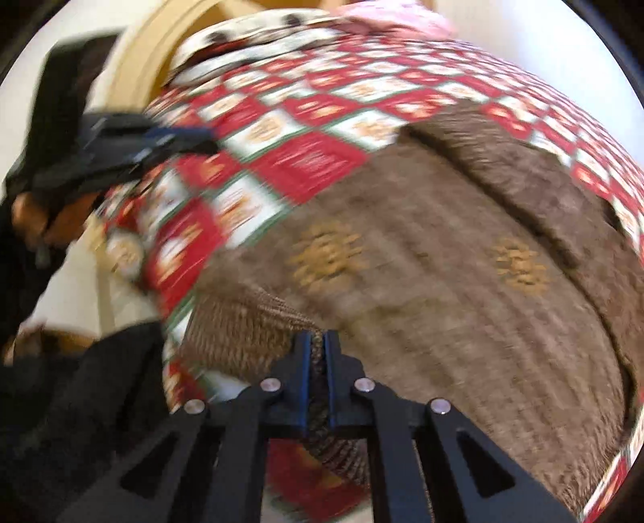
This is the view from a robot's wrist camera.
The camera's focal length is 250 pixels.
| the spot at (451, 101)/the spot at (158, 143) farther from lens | the spot at (451, 101) |
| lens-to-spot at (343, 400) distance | 2.9 in |
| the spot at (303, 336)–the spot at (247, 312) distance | 1.9 in |
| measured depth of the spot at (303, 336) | 4.2 in |
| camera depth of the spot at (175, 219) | 8.3 in |
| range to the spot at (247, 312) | 5.5 in |
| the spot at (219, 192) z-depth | 9.1 in |
